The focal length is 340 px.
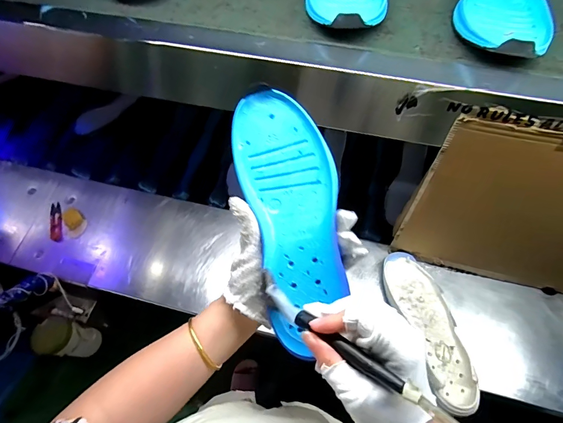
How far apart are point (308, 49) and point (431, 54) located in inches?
5.63

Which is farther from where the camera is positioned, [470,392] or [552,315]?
[552,315]

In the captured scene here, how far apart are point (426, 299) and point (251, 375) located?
0.842 meters

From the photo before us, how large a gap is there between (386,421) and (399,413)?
0.011 m

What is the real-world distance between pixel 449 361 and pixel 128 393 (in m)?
0.535

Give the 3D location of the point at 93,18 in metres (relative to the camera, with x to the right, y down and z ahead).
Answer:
(-0.248, -0.255, 0.448)

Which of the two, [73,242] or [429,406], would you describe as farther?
[73,242]

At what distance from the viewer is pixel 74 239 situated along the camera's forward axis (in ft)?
2.544

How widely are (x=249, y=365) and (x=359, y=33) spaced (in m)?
1.195

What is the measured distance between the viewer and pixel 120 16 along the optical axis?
0.458 metres

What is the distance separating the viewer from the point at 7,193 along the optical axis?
0.834m

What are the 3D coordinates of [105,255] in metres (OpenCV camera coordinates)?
(-0.393, 0.098, 0.760)

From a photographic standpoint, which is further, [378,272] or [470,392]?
[378,272]

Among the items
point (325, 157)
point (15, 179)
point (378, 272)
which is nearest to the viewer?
point (325, 157)

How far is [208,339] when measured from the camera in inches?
13.76

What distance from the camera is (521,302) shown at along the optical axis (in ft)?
2.243

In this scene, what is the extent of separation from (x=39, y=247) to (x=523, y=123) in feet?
3.012

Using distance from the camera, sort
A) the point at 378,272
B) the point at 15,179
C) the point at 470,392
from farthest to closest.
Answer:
the point at 15,179, the point at 378,272, the point at 470,392

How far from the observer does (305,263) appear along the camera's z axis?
0.340m

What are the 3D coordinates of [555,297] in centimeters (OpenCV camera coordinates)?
(55.2, 17.4, 68.5)

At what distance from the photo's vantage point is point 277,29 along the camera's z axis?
1.399 feet

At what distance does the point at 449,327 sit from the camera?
2.066 ft

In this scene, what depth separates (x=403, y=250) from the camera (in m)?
0.694
